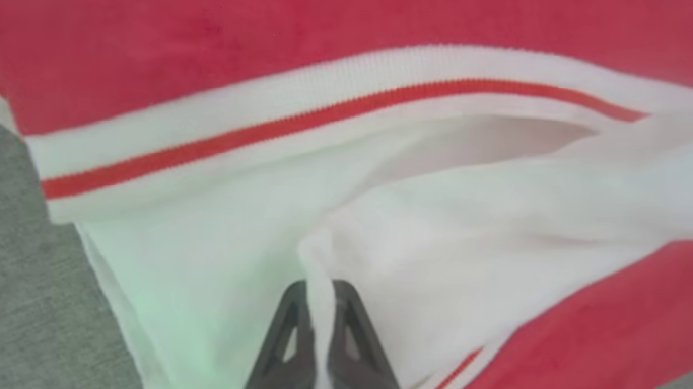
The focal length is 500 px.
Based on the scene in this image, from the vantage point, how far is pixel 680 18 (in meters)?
0.168

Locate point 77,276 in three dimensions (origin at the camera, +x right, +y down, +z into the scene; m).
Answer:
(-0.079, 0.024, 0.141)

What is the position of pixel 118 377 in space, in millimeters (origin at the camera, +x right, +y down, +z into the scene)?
(-70, 56, 147)

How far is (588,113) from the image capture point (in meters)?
0.152

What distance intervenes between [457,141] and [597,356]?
0.349ft

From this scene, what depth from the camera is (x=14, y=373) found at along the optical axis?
141 mm

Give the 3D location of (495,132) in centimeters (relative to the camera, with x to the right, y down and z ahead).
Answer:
(4.3, -1.8, 14.6)

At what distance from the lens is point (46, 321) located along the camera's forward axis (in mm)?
141

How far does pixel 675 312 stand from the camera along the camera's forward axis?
192 millimetres

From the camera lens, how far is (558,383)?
7.16 inches

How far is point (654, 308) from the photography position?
0.623 ft

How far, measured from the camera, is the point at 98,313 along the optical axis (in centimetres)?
14.4

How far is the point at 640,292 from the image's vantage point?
187 mm
